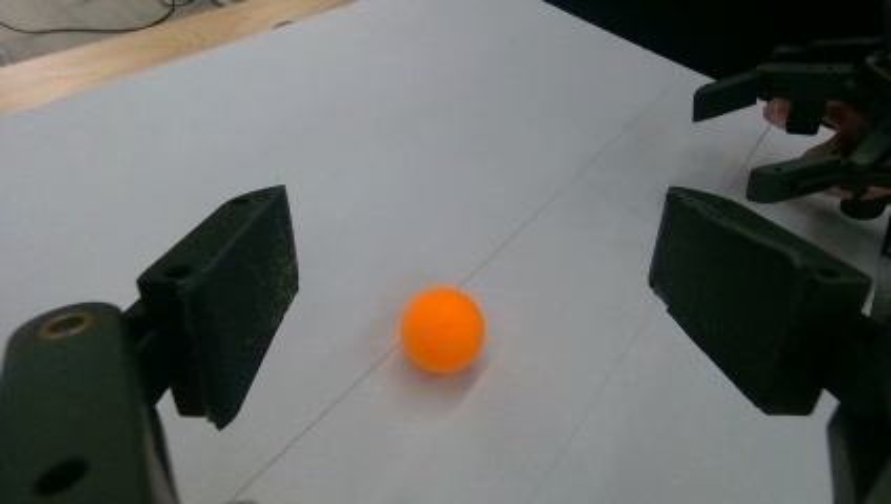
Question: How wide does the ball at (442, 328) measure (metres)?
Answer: About 0.039 m across.

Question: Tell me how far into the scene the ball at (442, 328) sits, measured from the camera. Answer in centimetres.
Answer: That's 20.2 cm.

